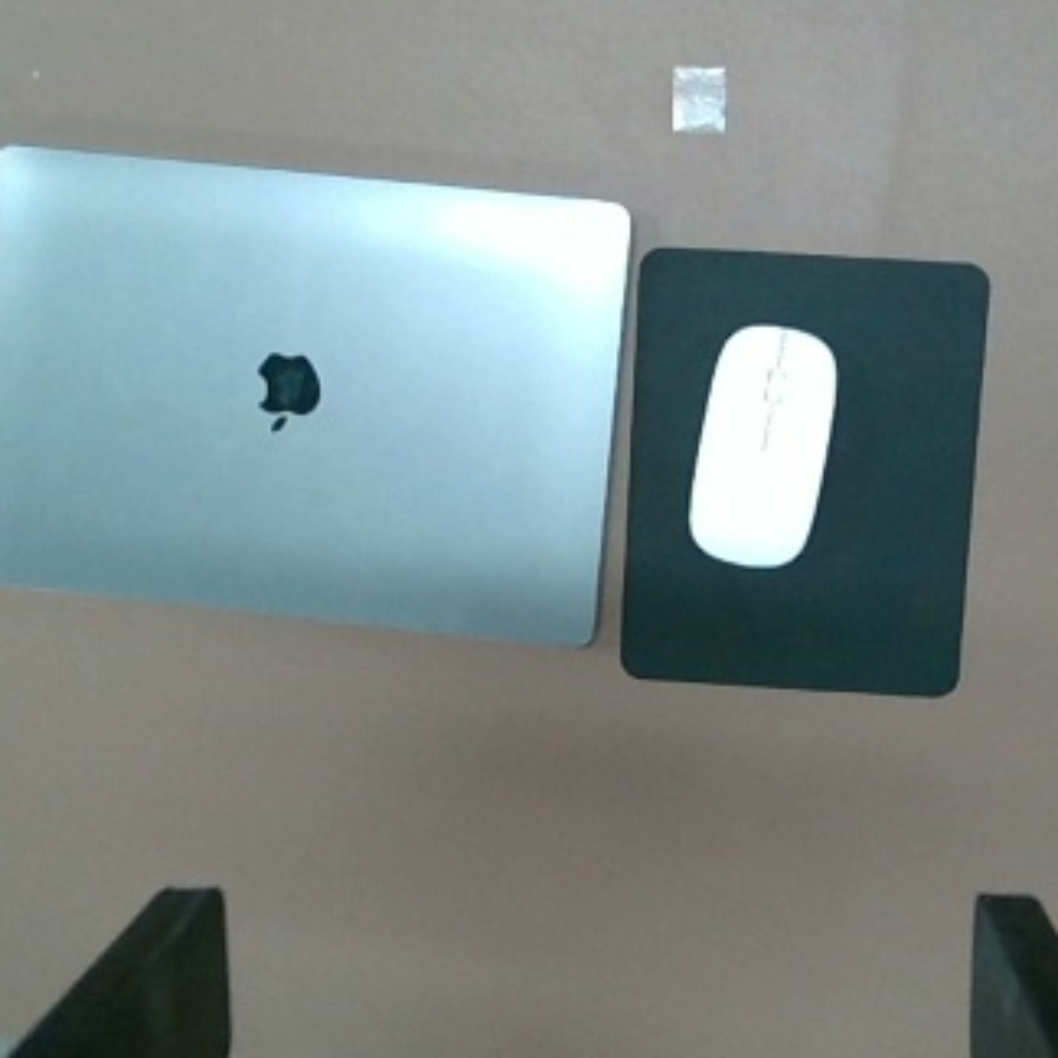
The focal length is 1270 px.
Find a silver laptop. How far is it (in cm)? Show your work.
Location: (305, 396)
Edges: (274, 613), (316, 174)
Size in pixels = sqrt((316 - 274)**2 + (613 - 174)**2) = 441 px
Physical size ~ 21.0 cm
Distance from the camera = focal length * physical size / size in pixels = 1270 * 21.0 / 441 = 60.5 cm
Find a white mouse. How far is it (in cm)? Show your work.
Location: (762, 448)
Edges: (741, 562), (787, 329)
Size in pixels = sqrt((787 - 741)**2 + (562 - 329)**2) = 237 px
Physical size ~ 11.3 cm
Distance from the camera = focal length * physical size / size in pixels = 1270 * 11.3 / 237 = 60.6 cm
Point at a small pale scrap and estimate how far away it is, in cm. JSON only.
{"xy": [697, 86], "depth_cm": 58.6}
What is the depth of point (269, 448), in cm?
60.1
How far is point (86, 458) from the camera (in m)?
0.607
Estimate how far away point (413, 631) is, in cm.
61.8
